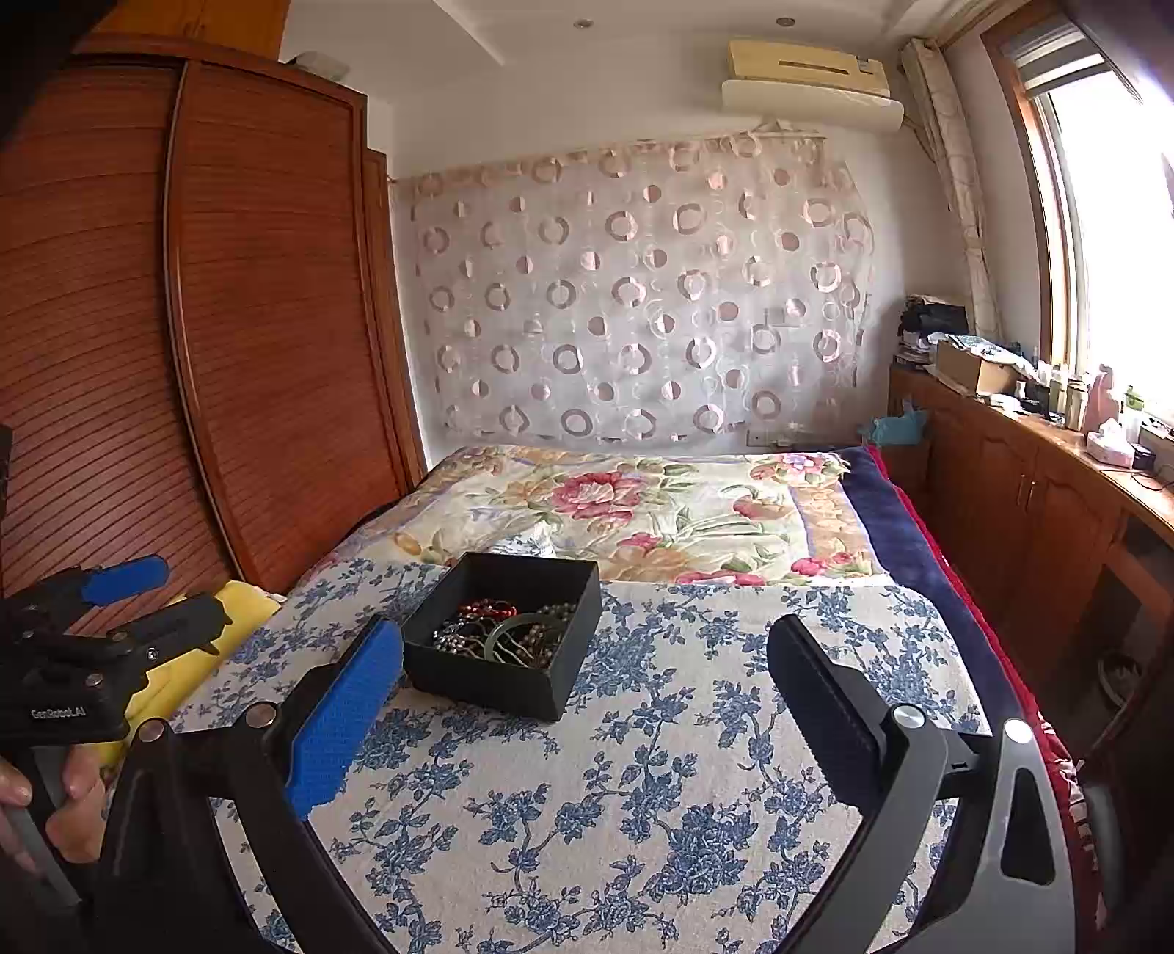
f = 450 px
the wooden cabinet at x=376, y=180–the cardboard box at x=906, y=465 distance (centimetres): 283
